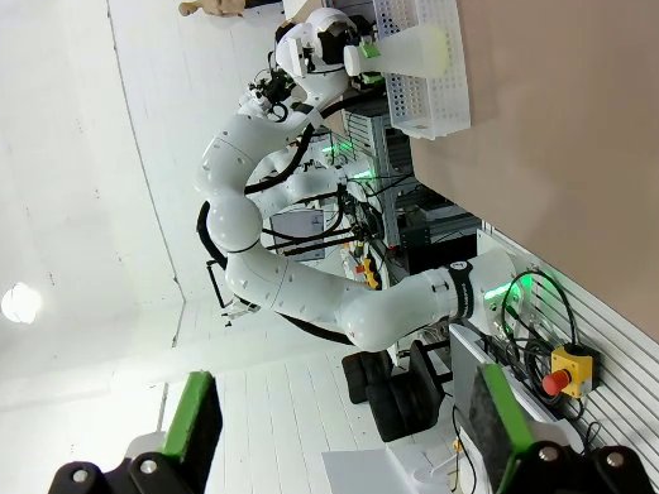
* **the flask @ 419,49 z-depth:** 66.4 centimetres
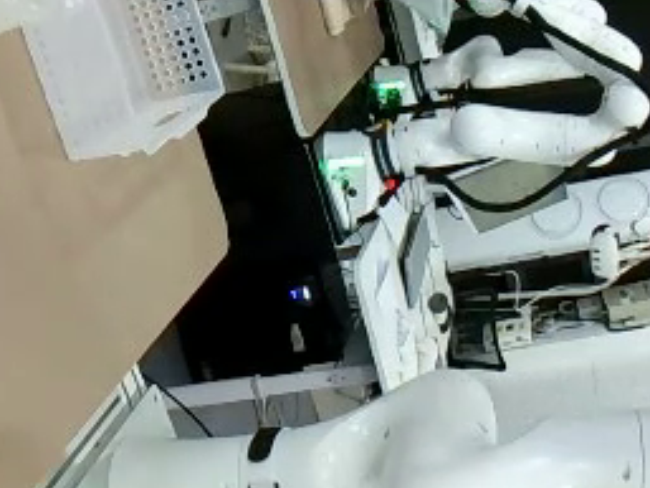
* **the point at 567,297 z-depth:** 492.7 centimetres
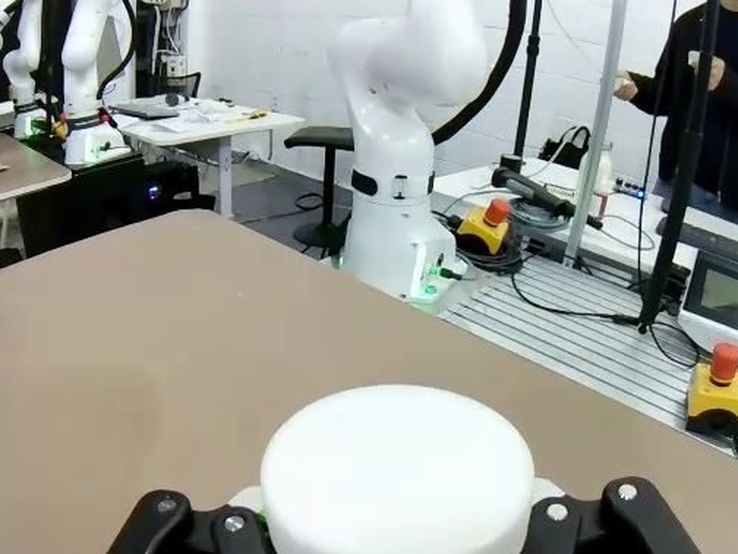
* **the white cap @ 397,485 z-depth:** 9.3 centimetres
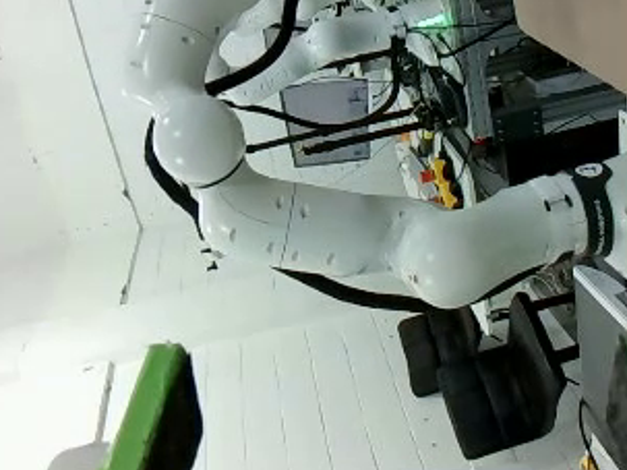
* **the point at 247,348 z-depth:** 387.2 centimetres
